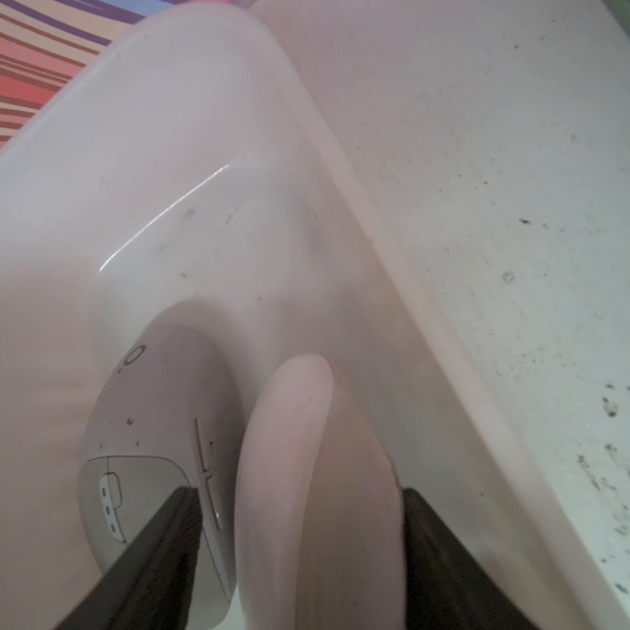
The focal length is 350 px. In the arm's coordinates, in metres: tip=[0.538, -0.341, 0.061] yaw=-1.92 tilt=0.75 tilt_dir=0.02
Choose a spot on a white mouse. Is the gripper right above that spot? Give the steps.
White mouse: pixel (167, 425)
Going straight down, the gripper lands at: (330, 475)
Gap right in the picture ≈ -0.045 m
Gap up in the picture ≈ 0.020 m
Picture right, in the arm's axes = (cos(yaw), sin(yaw)) = (cos(-1.92), sin(-1.92)) = (-0.342, -0.940)
Picture up, in the arm's axes = (-sin(yaw), cos(yaw)) = (0.940, -0.342)
Move = gap right * picture right + gap up * picture up = -0.045 * (-0.342, -0.940) + 0.020 * (0.940, -0.342) = (0.034, 0.035) m
Target = tip + move = (0.538, -0.341) + (0.034, 0.035) = (0.572, -0.306) m
Distance to move = sqrt(0.034^2 + 0.035^2) = 0.049 m
Lined up (within 0.02 m)? 0.049 >= 0.02, so no
